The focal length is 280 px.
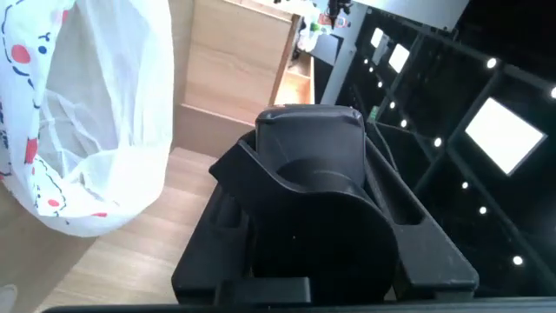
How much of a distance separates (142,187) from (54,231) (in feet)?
0.503

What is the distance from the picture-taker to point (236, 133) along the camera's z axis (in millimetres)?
838

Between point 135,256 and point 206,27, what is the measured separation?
0.562m

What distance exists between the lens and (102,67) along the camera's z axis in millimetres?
399

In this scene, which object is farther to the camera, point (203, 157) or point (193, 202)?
point (203, 157)

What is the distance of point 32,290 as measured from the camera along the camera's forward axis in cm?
43.0

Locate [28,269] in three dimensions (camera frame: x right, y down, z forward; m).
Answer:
(-0.361, 0.163, 0.408)

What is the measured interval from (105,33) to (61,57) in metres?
0.061

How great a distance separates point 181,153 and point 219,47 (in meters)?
0.333

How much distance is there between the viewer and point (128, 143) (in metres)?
0.463

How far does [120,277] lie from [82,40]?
401 millimetres

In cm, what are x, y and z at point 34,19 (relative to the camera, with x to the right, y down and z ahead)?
(-19.0, -10.6, 22.0)

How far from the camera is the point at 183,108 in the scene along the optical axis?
816 mm

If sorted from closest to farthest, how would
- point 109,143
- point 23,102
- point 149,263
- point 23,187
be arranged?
point 23,102 < point 23,187 < point 109,143 < point 149,263

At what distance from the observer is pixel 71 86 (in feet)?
1.231

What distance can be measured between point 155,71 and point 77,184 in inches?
7.89

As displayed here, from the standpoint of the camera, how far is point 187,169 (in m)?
0.814

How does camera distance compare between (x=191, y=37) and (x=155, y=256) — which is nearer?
(x=155, y=256)

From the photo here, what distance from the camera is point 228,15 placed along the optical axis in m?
0.711

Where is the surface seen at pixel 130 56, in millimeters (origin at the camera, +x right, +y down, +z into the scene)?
(-201, -136, 387)

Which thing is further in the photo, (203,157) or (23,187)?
(203,157)

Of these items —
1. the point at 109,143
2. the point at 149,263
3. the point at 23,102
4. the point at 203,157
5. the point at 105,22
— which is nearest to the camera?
the point at 23,102

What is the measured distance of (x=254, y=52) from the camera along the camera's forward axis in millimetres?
749
